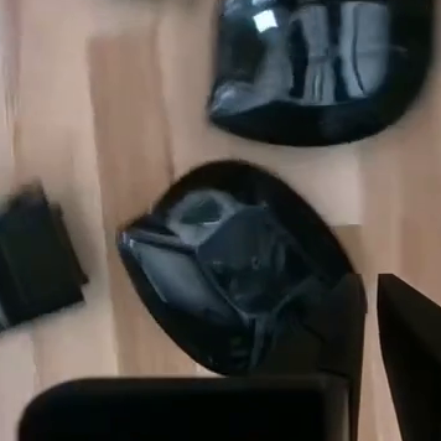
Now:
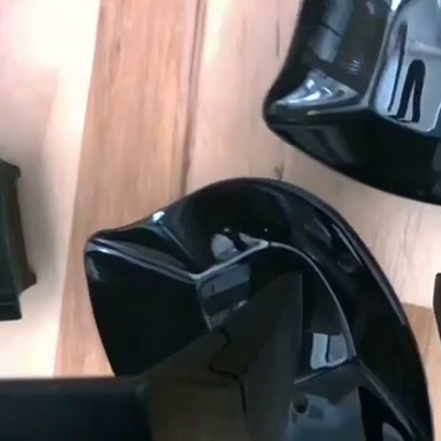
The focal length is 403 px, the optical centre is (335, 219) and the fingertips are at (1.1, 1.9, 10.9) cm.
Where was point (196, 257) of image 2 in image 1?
[191, 224]
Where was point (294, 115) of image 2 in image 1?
[228, 113]
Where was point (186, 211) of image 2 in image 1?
[177, 194]
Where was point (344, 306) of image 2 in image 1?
[300, 242]
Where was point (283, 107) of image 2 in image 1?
[220, 109]
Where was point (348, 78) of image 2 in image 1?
[256, 81]
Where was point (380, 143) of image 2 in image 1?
[291, 117]
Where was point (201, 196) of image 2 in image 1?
[184, 182]
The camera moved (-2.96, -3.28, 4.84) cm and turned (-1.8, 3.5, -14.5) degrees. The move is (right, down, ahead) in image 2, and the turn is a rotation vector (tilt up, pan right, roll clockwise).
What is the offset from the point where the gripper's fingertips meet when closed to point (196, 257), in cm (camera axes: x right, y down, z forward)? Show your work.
Match in image 1: (191, 224)
Lens distortion: small
With the camera's turn undone = (191, 224) rotated by (1.8, -3.5, 14.5) degrees = (168, 171)
Disparity in y = 171 − 257 = -86 px
Pixels from centre = 171 − 219 = -48 px
Depth = (focal length × move down − pixels from centre × move ahead) / disparity = (403 × (-3.28) − (-48) × 4.84) / (-86) = (-1321.84 − (-232.32)) / (-86) = -1089.52 / (-86) = 12.7 cm
Right of the camera = (x − centre x) × depth / focal length = (196 − 335) × 12.7 / 403 = -4.4 cm
Down from the camera = (y − centre y) × depth / focal length = (257 − 219) × 12.7 / 403 = 1.2 cm
Offset = (right, down, depth) − fingertips = (-4.4, 1.2, 12.7) − (1.1, 1.9, 10.9) = (-5.5, -0.7, 1.8) cm
Between the fingers? no
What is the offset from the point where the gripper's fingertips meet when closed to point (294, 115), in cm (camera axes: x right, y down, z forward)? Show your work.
Match in image 1: (228, 113)
Lens distortion: small
With the camera's turn undone = (228, 113) rotated by (1.8, -3.5, 14.5) degrees = (233, 70)
Disparity in x = 233 − 294 = -61 px
Pixels from centre = 233 − 335 = -102 px
Depth = (focal length × move right − pixels from centre × move ahead) / disparity = (403 × (-2.96) − (-102) × 4.84) / (-61) = (-1192.88 − (-493.68)) / (-61) = -699.2 / (-61) = 11.5 cm
Right of the camera = (x − centre x) × depth / focal length = (294 − 335) × 11.5 / 403 = -1.2 cm
Down from the camera = (y − centre y) × depth / focal length = (115 − 219) × 11.5 / 403 = -3.0 cm
Offset = (right, down, depth) − fingertips = (-1.2, -3.0, 11.5) − (1.1, 1.9, 10.9) = (-2.3, -4.9, 0.6) cm
Between the fingers? no
